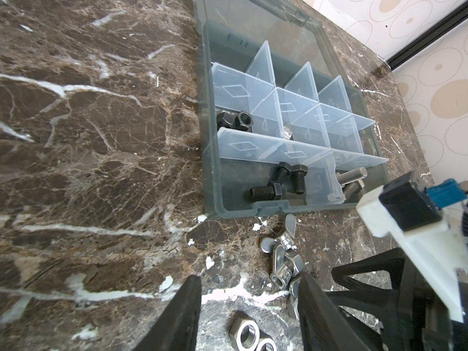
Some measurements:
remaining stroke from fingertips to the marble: 5.6 centimeters
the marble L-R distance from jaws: Left 11.6 centimeters
